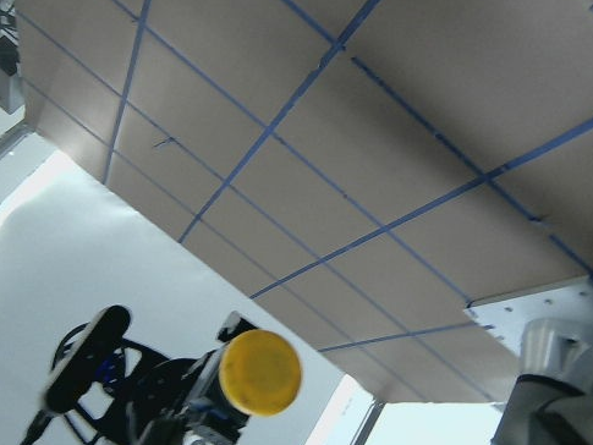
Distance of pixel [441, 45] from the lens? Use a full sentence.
Pixel [441, 45] sits 58.4 cm from the camera.

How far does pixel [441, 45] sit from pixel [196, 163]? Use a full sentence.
In the real scene, pixel [196, 163] and pixel [441, 45] are separated by 62.5 cm, point to point.

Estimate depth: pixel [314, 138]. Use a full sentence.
Pixel [314, 138] sits 82.8 cm from the camera.

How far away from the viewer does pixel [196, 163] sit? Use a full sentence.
The range from the camera to pixel [196, 163] is 110.1 cm.

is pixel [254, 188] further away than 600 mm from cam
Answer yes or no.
yes

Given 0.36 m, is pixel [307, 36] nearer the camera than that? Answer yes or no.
no

